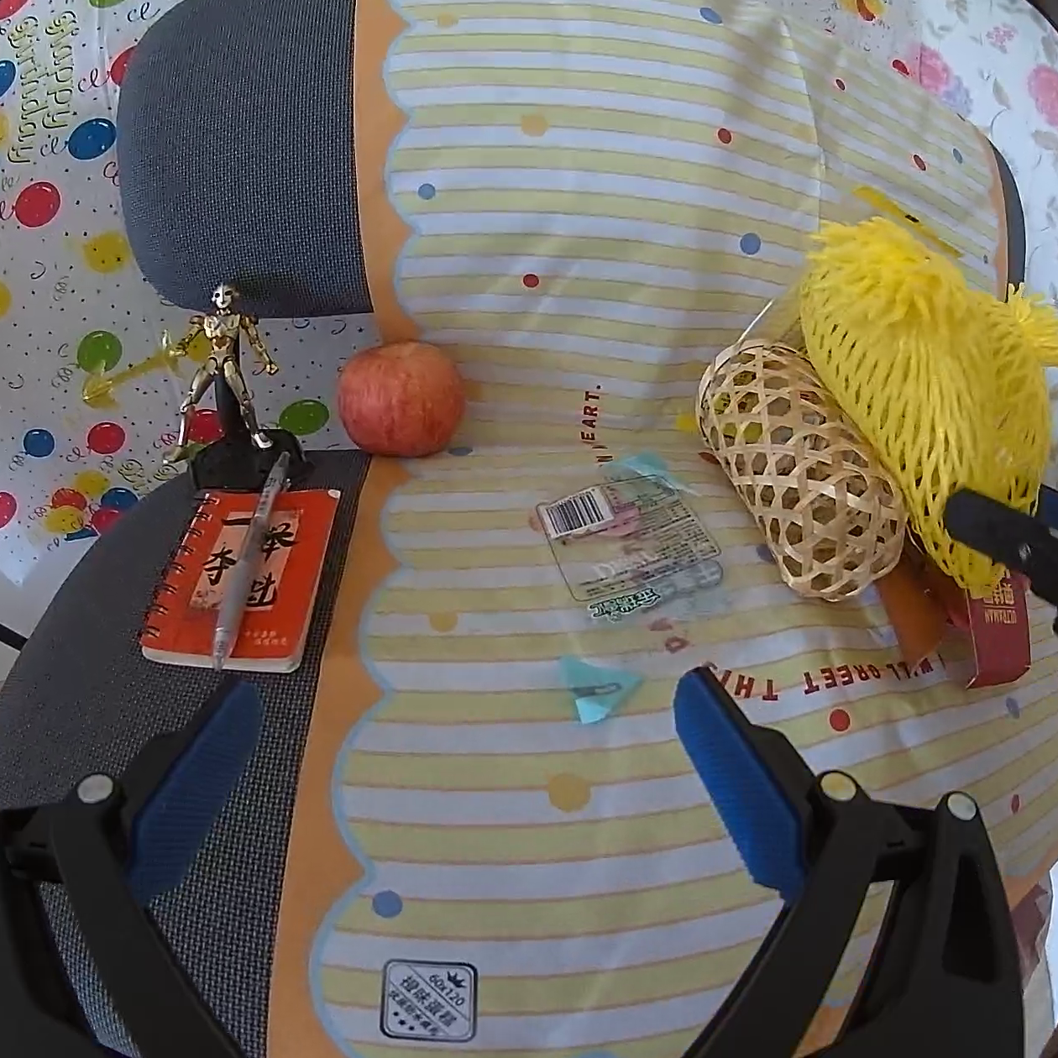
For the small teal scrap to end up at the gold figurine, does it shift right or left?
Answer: Left
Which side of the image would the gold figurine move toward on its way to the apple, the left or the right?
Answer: Right
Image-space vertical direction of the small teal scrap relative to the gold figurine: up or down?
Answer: Down
